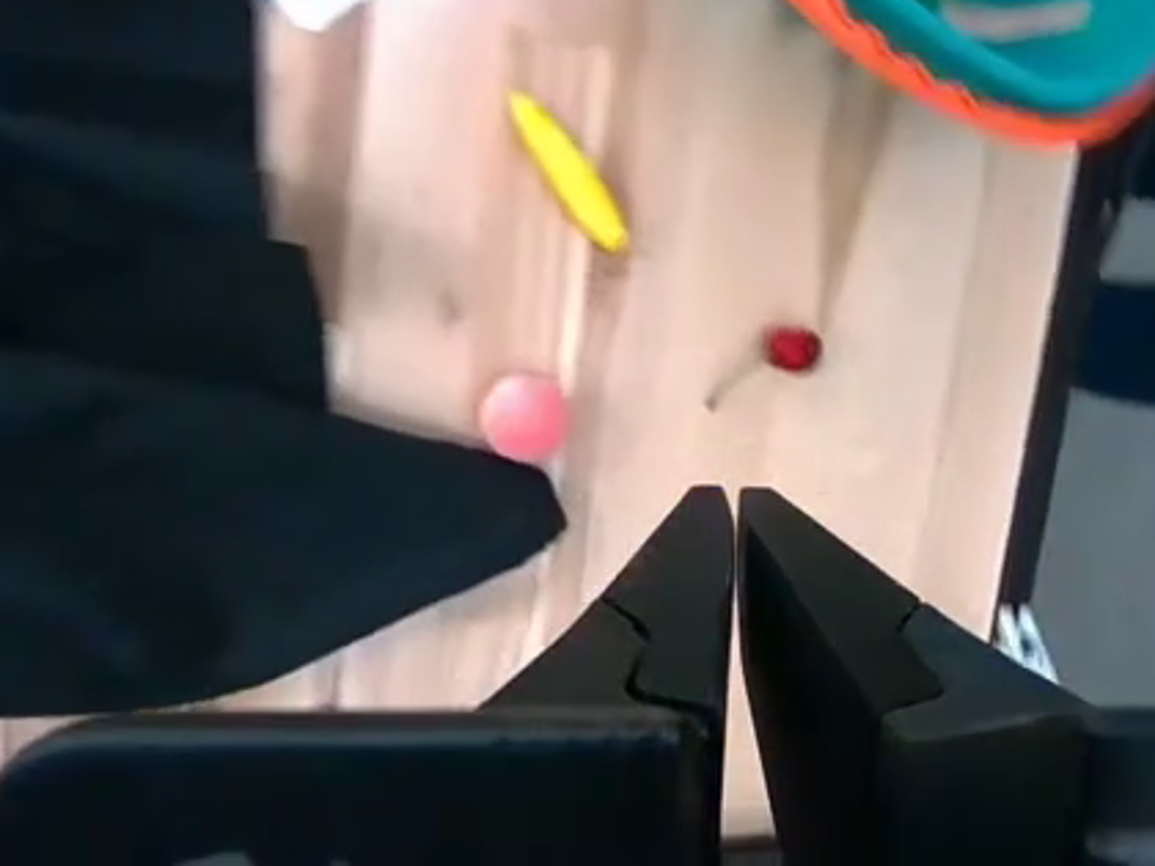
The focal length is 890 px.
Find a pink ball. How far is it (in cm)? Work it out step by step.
Pixel: (523, 413)
Edge pixels: (479, 419), (567, 419)
Apparent span = 567 - 479 = 88 px
Real span ~ 3.2 cm
Distance = focal length * real span / apparent span = 890 * 3.2 / 88 = 32.4 cm
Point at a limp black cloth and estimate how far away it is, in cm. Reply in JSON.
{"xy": [100, 531], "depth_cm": 28.5}
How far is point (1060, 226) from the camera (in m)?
0.420
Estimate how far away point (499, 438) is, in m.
0.330
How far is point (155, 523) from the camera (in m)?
0.292
